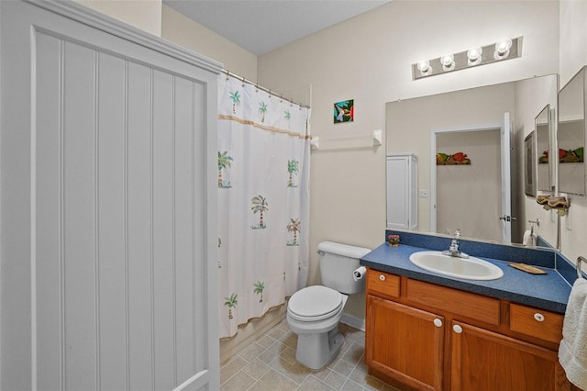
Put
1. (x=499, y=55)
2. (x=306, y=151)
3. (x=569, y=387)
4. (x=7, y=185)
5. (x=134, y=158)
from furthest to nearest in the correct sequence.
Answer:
(x=306, y=151)
(x=499, y=55)
(x=569, y=387)
(x=134, y=158)
(x=7, y=185)

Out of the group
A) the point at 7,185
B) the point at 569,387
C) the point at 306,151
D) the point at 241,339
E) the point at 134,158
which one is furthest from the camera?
the point at 306,151

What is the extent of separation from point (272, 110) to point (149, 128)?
153cm

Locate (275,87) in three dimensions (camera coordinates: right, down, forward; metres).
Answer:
(-0.20, -1.20, 2.80)

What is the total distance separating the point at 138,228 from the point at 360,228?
188cm

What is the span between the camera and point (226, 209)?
183cm

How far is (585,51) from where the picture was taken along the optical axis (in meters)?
1.15

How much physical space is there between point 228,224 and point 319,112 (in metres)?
1.43

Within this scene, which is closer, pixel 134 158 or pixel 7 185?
pixel 7 185

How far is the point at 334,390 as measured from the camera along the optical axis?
1631 mm

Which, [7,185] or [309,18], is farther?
[309,18]

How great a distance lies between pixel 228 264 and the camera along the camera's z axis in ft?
6.09

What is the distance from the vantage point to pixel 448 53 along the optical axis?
1835 millimetres

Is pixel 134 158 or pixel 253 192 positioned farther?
pixel 253 192

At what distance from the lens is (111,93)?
2.25ft

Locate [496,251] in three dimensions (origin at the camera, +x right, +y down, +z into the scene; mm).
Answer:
(1366, 379, 1688)

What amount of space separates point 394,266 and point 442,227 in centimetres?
65

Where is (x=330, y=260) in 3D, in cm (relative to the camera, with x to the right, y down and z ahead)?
(33, 58, 224)

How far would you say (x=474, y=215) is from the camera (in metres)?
1.80

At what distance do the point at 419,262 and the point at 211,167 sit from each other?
59.4 inches

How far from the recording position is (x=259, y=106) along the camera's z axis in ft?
6.68

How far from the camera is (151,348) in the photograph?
79 cm

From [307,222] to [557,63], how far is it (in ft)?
6.80
